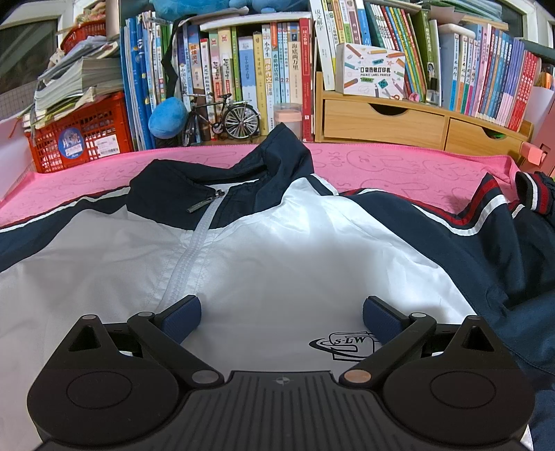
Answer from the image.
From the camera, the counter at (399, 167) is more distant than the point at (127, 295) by 18.3cm.
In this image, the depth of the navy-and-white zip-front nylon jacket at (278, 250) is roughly 17.8cm.
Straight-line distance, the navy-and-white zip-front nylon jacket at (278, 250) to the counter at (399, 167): 25.6cm.
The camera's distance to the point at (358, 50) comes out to 32.2cm.
